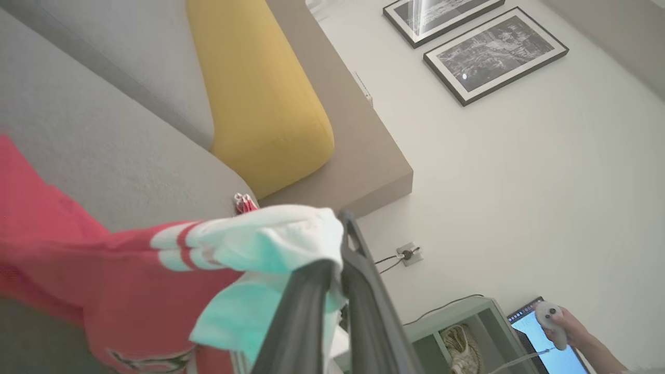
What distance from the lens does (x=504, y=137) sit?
1248 mm

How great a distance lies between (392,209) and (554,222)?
70.8 centimetres

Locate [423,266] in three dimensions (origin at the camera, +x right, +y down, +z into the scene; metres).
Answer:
(0.403, 0.298, 1.133)

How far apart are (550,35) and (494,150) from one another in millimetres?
857

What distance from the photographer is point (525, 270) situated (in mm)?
1058

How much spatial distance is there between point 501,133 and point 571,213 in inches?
18.74

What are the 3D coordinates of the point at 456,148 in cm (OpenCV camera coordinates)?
(61.8, -25.7, 126.5)

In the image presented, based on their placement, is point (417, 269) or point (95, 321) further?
point (417, 269)

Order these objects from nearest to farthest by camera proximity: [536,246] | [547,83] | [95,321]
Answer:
[95,321] → [536,246] → [547,83]

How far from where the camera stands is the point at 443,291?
1.09m

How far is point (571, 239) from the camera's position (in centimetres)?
105.8

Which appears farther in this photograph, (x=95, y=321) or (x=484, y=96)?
(x=484, y=96)

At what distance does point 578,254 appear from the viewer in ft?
3.39

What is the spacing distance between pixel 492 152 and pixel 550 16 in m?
1.00

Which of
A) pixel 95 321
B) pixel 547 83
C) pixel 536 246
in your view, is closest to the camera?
pixel 95 321

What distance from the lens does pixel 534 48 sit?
137.5 cm

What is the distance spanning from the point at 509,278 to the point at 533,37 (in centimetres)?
137.3

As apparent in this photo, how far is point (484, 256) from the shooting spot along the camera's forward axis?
1103 mm

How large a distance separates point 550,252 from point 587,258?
0.469ft

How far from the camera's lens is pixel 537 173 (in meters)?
1.18

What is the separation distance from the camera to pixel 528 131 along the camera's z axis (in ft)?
4.06

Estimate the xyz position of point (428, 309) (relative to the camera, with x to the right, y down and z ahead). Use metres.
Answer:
(0.404, 0.468, 1.070)
